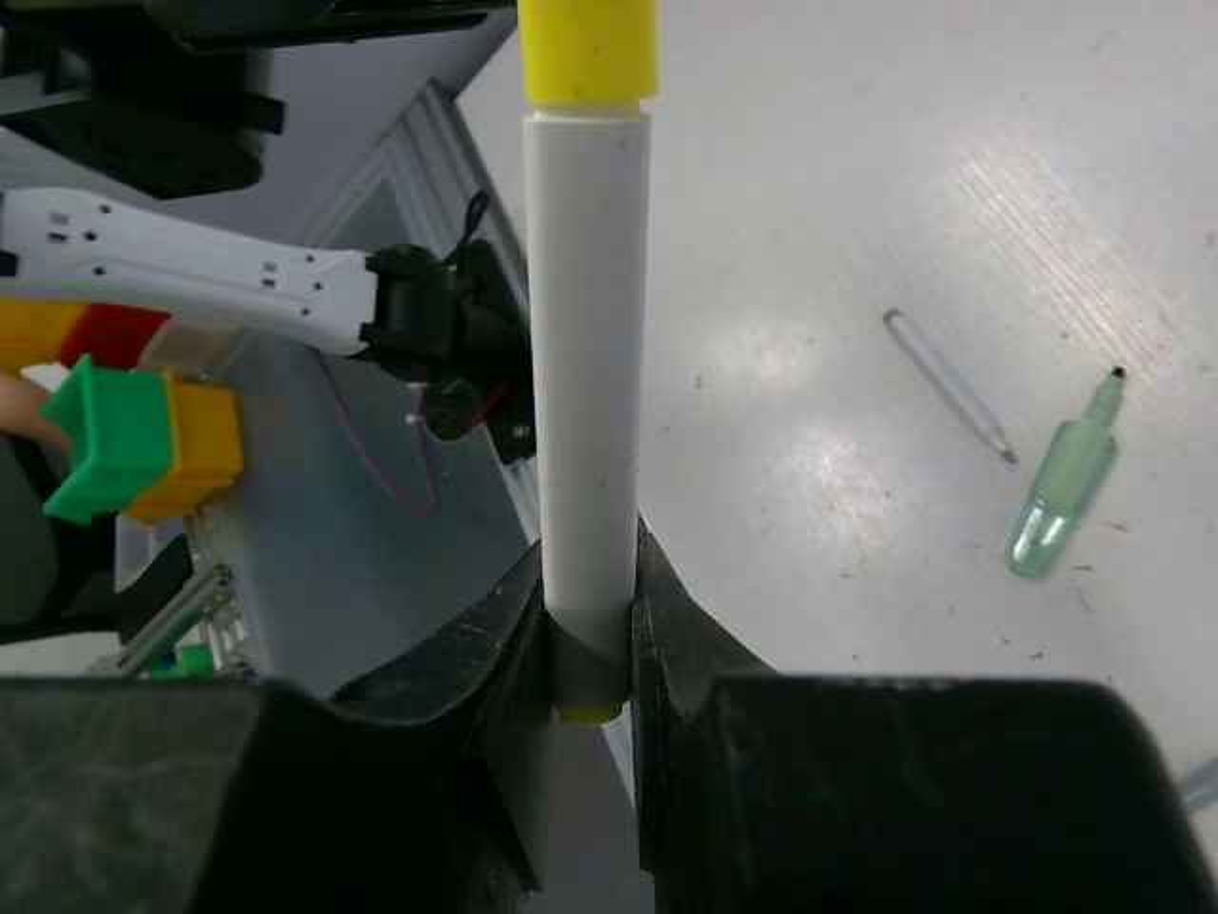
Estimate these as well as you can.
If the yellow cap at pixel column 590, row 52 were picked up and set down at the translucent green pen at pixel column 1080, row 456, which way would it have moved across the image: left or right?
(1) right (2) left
(1)
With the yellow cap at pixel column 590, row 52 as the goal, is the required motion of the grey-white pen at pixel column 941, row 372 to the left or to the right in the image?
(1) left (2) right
(1)
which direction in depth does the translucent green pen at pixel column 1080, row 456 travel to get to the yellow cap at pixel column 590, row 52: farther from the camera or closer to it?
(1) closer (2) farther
(1)
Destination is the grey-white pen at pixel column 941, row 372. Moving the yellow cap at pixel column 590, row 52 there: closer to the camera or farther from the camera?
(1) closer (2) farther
(2)
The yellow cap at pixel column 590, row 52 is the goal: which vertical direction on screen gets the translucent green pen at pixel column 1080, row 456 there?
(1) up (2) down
(1)
